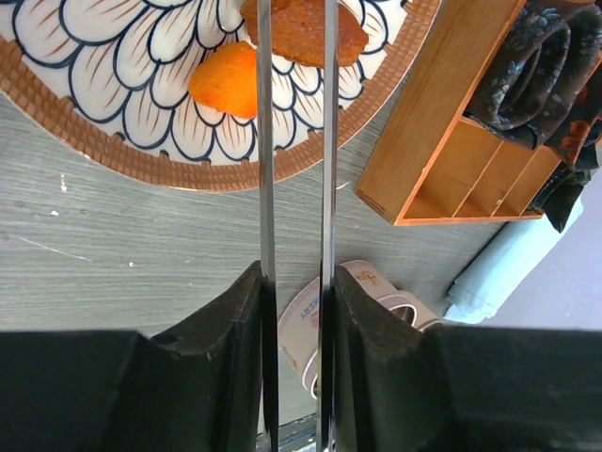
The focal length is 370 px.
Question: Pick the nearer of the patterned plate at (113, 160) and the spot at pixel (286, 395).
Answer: The patterned plate at (113, 160).

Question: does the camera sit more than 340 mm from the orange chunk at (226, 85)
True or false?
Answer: False.

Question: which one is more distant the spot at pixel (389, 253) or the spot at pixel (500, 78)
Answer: The spot at pixel (389, 253).

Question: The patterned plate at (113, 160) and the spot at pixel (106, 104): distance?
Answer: 22 mm.

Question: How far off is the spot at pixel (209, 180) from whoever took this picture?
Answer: 178 mm.

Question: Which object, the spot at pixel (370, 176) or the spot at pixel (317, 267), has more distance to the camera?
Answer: The spot at pixel (317, 267).

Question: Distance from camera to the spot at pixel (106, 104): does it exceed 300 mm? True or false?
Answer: False.

